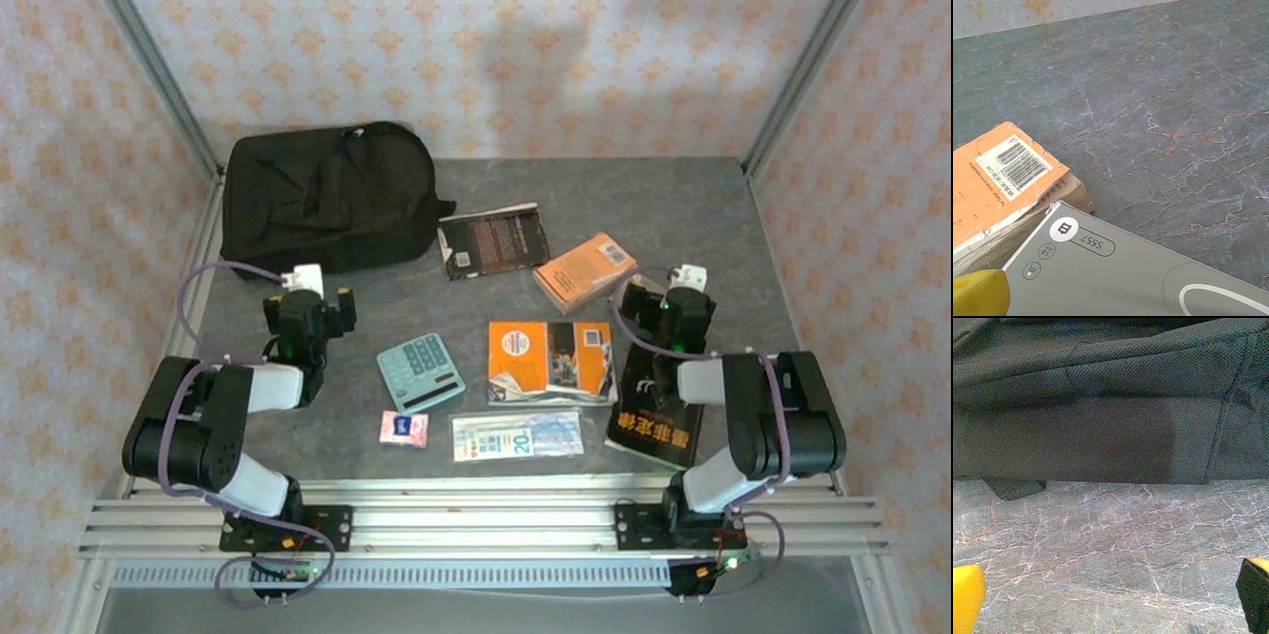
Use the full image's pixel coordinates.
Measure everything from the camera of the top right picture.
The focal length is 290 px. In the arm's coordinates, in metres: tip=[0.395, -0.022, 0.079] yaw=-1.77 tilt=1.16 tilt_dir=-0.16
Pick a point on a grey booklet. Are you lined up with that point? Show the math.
Grey booklet: at (1135, 297)
Where the gripper would land, going straight down: (1161, 309)
Gap right in the image ≈ -0.010 m
Gap up in the image ≈ 0.006 m
Image right, in the arm's axes = (cos(yaw), sin(yaw)) = (cos(-1.77), sin(-1.77)) = (-0.198, -0.980)
Image up, in the arm's axes = (-sin(yaw), cos(yaw)) = (0.980, -0.198)
Move = gap right × image right + gap up × image up = -0.010 × (-0.198, -0.980) + 0.006 × (0.980, -0.198) = (0.008, 0.009) m
New position = tip + move = (0.395, -0.022) + (0.008, 0.009) = (0.403, -0.013) m
Length of the move = √(0.008² + 0.009²) = 0.012 m
Lined up (within 0.02 m)? 0.012 < 0.02, so yes
